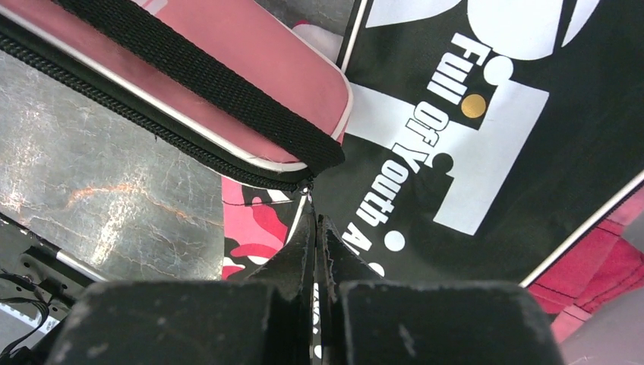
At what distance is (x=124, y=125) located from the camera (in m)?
0.251

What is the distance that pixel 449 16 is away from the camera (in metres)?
0.156

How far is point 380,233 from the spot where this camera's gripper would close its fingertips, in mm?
65

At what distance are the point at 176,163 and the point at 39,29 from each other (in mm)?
161

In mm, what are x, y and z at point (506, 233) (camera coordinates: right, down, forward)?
(106, 28, 186)

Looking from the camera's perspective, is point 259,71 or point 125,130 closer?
point 259,71

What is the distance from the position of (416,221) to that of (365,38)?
10.6cm

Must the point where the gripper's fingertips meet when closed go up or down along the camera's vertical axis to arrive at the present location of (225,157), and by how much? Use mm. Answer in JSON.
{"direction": "up", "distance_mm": 27}

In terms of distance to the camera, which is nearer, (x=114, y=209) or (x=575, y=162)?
(x=575, y=162)

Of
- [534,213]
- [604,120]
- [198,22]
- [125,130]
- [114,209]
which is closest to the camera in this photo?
[198,22]

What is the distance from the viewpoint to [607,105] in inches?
6.20

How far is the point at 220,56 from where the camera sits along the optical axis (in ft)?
0.441

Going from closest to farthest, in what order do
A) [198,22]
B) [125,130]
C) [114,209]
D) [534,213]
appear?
1. [198,22]
2. [534,213]
3. [125,130]
4. [114,209]

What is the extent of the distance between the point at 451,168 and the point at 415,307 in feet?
0.531

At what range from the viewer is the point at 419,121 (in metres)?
0.177

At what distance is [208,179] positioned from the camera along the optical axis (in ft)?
0.854

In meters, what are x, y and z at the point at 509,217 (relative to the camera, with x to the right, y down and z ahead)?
(0.106, 0.019, 0.183)

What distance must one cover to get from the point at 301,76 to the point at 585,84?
13.6 centimetres

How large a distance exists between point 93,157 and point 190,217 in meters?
0.092

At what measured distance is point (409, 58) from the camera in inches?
6.63

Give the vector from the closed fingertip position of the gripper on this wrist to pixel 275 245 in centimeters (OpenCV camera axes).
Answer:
(-3.3, 3.1, 10.6)

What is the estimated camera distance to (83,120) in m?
0.255

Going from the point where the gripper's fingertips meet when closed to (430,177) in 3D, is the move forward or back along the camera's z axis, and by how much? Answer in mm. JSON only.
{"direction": "forward", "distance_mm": 35}

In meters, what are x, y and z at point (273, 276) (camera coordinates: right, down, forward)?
(-0.011, 0.022, 0.080)

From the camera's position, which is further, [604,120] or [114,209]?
[114,209]

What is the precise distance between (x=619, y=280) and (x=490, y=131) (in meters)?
0.153

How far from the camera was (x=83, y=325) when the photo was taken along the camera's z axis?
0.031 metres
